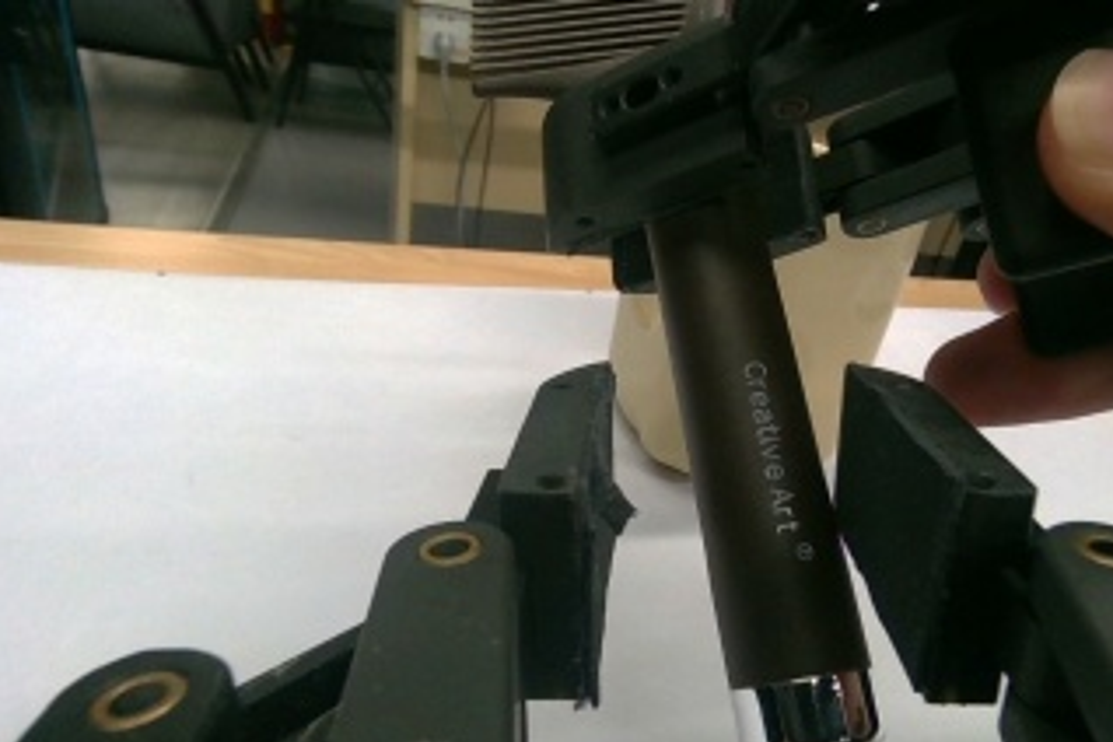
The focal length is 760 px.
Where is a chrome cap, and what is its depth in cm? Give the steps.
Position in the image: (806, 719)
Opposite edges: (739, 734), (872, 707)
Apparent span = sqrt((872 - 739)**2 + (734 - 707)**2) = 136 px
Actual span ~ 1.7 cm
Depth = focal length * actual span / apparent span = 760 * 1.7 / 136 = 9.5 cm
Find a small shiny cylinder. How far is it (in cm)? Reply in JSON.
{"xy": [771, 540], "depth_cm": 9.9}
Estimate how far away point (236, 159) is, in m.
2.095
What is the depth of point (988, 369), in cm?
11.5
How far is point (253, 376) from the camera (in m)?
0.286
